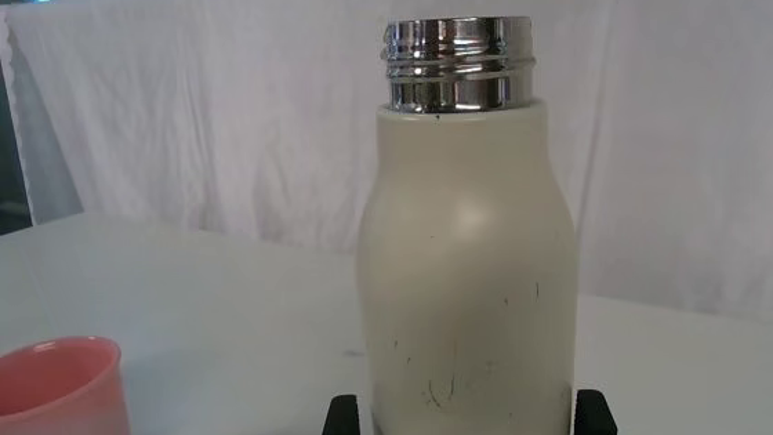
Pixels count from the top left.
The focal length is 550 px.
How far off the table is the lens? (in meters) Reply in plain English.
The camera is at 0.219 m.
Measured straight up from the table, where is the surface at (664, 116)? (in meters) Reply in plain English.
Its height is 0.150 m.
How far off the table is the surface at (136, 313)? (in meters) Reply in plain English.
It's 0.000 m up.
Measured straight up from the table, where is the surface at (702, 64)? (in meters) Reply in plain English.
Its height is 0.192 m.
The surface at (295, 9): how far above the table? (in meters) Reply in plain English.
Its height is 0.264 m.
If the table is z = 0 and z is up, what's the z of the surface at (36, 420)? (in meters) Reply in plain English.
Its height is 0.079 m.
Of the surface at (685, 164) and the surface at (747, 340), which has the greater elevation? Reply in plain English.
It's the surface at (685, 164).
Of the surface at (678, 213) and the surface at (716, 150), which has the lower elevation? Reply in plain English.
The surface at (678, 213) is lower.
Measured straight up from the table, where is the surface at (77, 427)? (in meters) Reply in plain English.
It's 0.066 m up.
